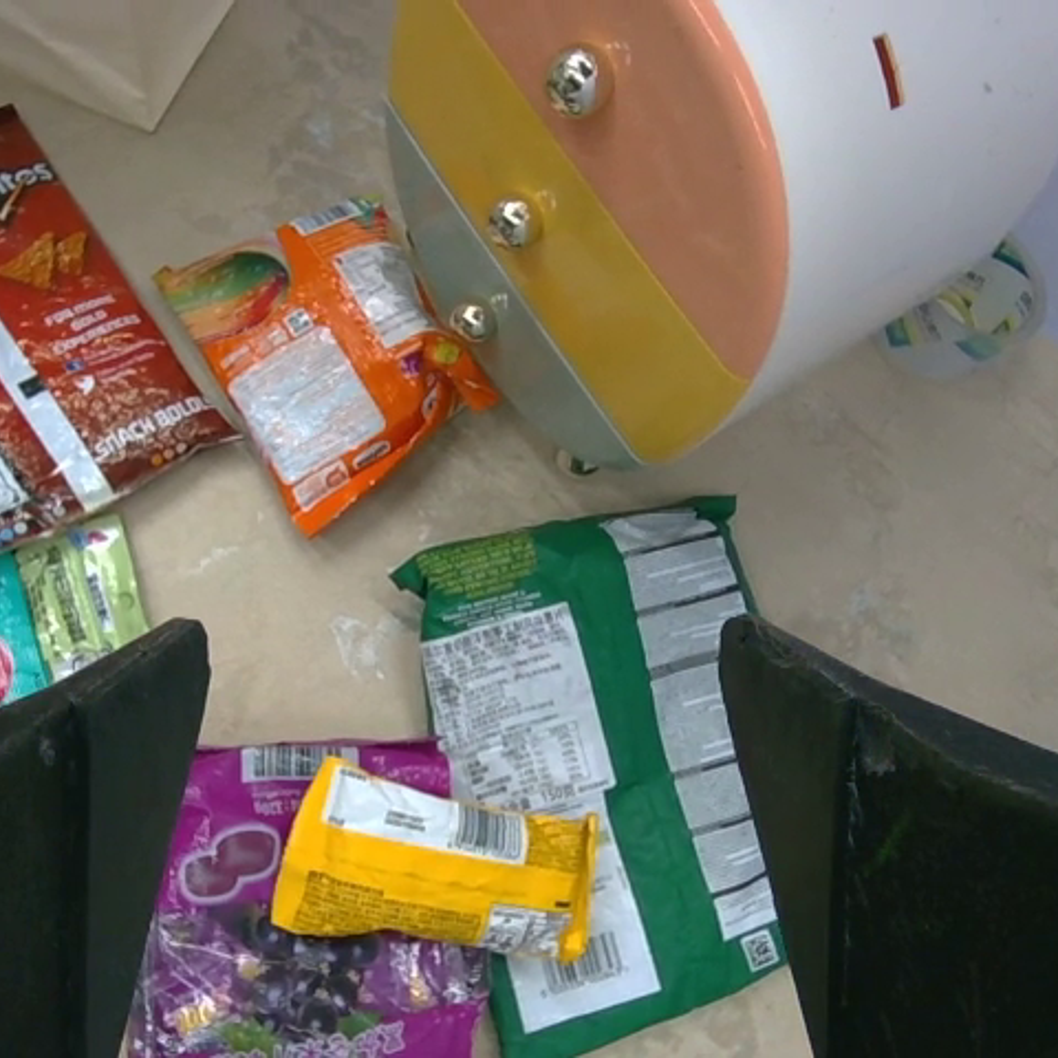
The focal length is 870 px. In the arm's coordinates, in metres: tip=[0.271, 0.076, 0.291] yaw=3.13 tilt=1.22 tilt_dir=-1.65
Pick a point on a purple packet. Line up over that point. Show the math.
Purple packet: pixel (300, 992)
Going straight down, the gripper lands at: (367, 745)
Gap right in the picture: about -0.022 m
Gap up in the picture: about -0.092 m
Picture right, in the arm's axes = (cos(yaw), sin(yaw)) = (cos(3.13), sin(3.13)) = (-1.000, 0.012)
Picture up, in the arm's axes = (-sin(yaw), cos(yaw)) = (-0.012, -1.000)
Move = gap right * picture right + gap up * picture up = -0.022 * (-1.000, 0.012) + (-0.092) * (-0.012, -1.000) = (0.023, 0.092) m
New position = tip + move = (0.271, 0.076) + (0.023, 0.092) = (0.294, 0.168) m
Length of the move = sqrt(0.023^2 + 0.092^2) = 0.095 m
Already lined up (within 0.02 m)? 0.095 >= 0.02, so no
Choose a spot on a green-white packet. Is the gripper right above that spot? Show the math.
Green-white packet: pixel (607, 728)
Going straight down, the gripper lands at: (367, 745)
Gap right in the picture: about 0.117 m
Gap up in the picture: about 0.012 m
Picture right, in the arm's axes = (cos(yaw), sin(yaw)) = (cos(3.13), sin(3.13)) = (-1.000, 0.012)
Picture up, in the arm's axes = (-sin(yaw), cos(yaw)) = (-0.012, -1.000)
Move = gap right * picture right + gap up * picture up = 0.117 * (-1.000, 0.012) + 0.012 * (-0.012, -1.000) = (-0.117, -0.011) m
New position = tip + move = (0.271, 0.076) + (-0.117, -0.011) = (0.154, 0.065) m
Length of the move = sqrt((-0.117)^2 + (-0.011)^2) = 0.118 m
Lined up (within 0.02 m)? 0.118 >= 0.02, so no
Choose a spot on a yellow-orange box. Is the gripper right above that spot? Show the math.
Yellow-orange box: pixel (433, 869)
Going straight down, the gripper lands at: (367, 745)
Gap right in the picture: about 0.026 m
Gap up in the picture: about -0.048 m
Picture right, in the arm's axes = (cos(yaw), sin(yaw)) = (cos(3.13), sin(3.13)) = (-1.000, 0.012)
Picture up, in the arm's axes = (-sin(yaw), cos(yaw)) = (-0.012, -1.000)
Move = gap right * picture right + gap up * picture up = 0.026 * (-1.000, 0.012) + (-0.048) * (-0.012, -1.000) = (-0.025, 0.048) m
New position = tip + move = (0.271, 0.076) + (-0.025, 0.048) = (0.246, 0.124) m
Length of the move = sqrt((-0.025)^2 + 0.048^2) = 0.054 m
Lined up (within 0.02 m)? 0.054 >= 0.02, so no
